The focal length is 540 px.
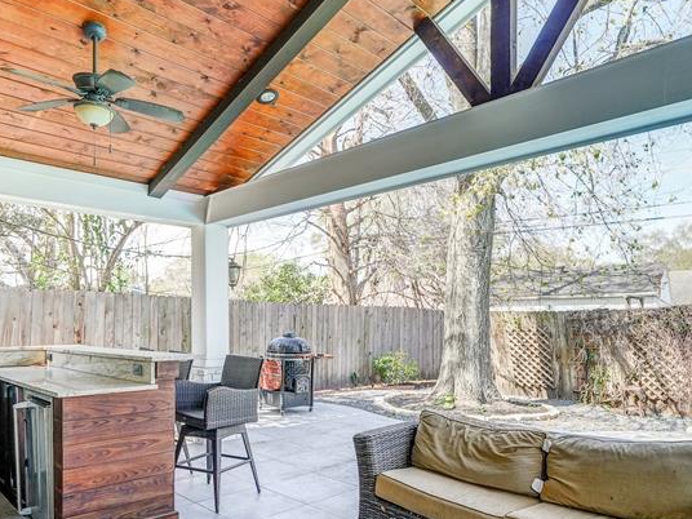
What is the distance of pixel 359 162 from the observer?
15.4 feet

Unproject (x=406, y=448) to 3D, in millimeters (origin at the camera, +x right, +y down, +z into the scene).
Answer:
(348, 1106, 3046)

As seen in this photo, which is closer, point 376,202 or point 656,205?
point 656,205

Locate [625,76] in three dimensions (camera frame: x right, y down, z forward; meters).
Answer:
(1.56, -1.00, 3.20)

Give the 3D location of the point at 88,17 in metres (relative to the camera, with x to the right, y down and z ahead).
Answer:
(-1.67, -1.54, 3.74)

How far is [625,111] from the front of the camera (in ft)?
10.4

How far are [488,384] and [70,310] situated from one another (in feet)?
18.8

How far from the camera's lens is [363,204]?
1201cm

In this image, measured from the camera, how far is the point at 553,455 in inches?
101

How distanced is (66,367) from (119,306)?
333 cm

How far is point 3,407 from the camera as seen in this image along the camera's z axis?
401 cm

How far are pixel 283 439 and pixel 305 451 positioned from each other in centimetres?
55

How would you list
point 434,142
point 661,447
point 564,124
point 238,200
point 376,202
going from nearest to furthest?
point 661,447 → point 564,124 → point 434,142 → point 238,200 → point 376,202

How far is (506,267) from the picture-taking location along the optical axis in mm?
9420

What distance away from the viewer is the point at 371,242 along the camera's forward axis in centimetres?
1215

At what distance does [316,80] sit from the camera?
4.93 meters

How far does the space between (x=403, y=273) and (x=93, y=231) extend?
257 inches

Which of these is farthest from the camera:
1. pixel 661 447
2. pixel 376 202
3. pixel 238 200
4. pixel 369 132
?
pixel 376 202

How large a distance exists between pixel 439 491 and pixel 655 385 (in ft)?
20.6

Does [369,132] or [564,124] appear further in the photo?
[369,132]

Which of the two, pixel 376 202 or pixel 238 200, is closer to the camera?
pixel 238 200

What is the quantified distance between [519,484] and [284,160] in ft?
14.0

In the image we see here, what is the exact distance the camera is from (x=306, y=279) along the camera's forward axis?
1303cm
